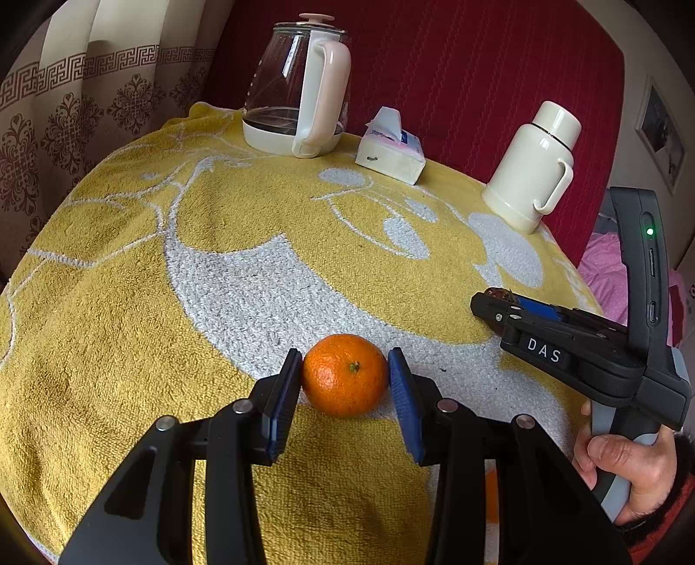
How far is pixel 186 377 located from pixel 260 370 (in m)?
0.04

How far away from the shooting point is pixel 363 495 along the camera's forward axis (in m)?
0.10

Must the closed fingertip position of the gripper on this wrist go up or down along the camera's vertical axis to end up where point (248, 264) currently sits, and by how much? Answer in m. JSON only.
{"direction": "up", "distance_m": 0.050}

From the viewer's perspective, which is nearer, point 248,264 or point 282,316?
point 282,316

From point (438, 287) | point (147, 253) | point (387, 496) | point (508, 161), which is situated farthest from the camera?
point (508, 161)

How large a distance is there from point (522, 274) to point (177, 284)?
0.35m

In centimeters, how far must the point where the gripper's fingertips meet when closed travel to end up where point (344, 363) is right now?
2.5

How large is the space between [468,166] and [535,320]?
0.89 m

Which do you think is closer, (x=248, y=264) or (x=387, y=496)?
(x=387, y=496)

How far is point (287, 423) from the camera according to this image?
0.267 ft

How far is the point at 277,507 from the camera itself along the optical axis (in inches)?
3.21

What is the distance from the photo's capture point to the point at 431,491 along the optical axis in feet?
0.33

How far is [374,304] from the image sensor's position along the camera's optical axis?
0.592ft

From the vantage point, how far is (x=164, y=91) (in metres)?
0.45

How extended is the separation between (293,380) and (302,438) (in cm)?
3.7

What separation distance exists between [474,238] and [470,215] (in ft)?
0.24

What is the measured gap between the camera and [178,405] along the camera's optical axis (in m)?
0.10

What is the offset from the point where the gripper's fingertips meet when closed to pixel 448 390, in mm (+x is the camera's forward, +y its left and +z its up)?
(17, -64, -29)

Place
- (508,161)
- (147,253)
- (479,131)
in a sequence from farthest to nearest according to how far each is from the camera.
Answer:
(479,131)
(508,161)
(147,253)

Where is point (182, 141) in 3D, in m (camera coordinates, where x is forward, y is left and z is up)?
(0.267, 0.215, 0.193)

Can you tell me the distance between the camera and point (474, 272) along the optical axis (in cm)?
24.5

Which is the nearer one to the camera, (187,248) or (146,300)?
(146,300)

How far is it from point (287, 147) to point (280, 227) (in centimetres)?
16.5

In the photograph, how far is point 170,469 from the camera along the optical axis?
0.151 ft

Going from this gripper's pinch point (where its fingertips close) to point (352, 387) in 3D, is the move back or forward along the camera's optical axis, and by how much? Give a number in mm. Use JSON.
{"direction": "back", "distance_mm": 29}

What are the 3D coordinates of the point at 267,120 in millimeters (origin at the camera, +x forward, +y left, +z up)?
(296, 103, 221)

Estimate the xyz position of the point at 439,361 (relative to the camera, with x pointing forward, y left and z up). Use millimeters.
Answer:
(162, -62, -48)
